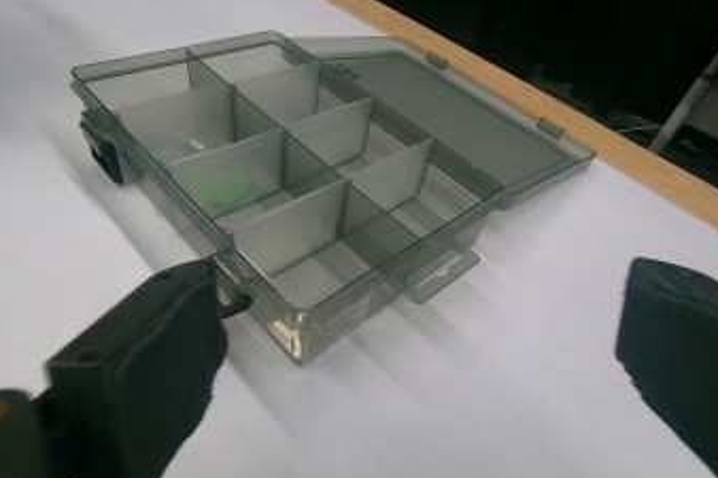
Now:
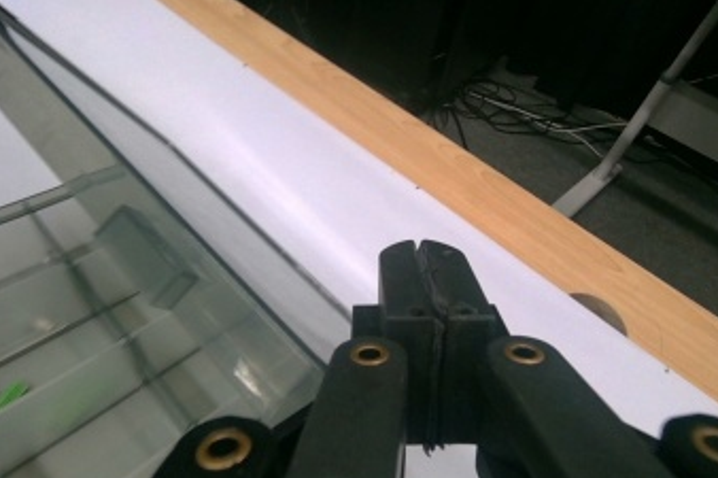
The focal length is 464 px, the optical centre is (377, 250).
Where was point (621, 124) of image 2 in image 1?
[657, 126]
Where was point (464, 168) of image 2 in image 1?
[525, 93]
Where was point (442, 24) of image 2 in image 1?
[484, 24]
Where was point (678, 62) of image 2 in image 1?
out of view
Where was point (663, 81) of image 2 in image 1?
[703, 78]
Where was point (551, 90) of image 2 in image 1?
[587, 95]
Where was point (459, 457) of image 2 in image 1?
[542, 266]
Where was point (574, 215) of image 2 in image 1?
hidden
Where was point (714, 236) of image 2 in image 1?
out of view
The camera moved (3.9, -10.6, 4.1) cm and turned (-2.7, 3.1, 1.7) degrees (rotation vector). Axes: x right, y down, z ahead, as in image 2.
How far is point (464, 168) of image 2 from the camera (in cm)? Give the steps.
In image 1: (525, 93)
Lens distortion: small
Corrected for the turn = (525, 93) rotated by (2.7, -3.1, -1.7) degrees = (495, 67)
Disparity in y = 67 − 168 = -101 px
Pixels from centre = 67 − 250 = -183 px
Depth = (focal length × move down − pixels from centre × move ahead) / disparity = (464 × (-10.6) − (-183) × 4.1) / (-101) = (-4918.4 − (-750.3)) / (-101) = -4168.1 / (-101) = 41.3 cm
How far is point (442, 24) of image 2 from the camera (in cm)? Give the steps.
In image 1: (484, 24)
Lens distortion: small
Corrected for the turn = (484, 24) rotated by (2.7, -3.1, -1.7) degrees = (453, -4)
Disparity in y = -4 − 24 = -28 px
Pixels from centre = -4 − 250 = -254 px
Depth = (focal length × move down − pixels from centre × move ahead) / disparity = (464 × (-10.6) − (-254) × 4.1) / (-28) = (-4918.4 − (-1041.4)) / (-28) = -3877 / (-28) = 138.5 cm
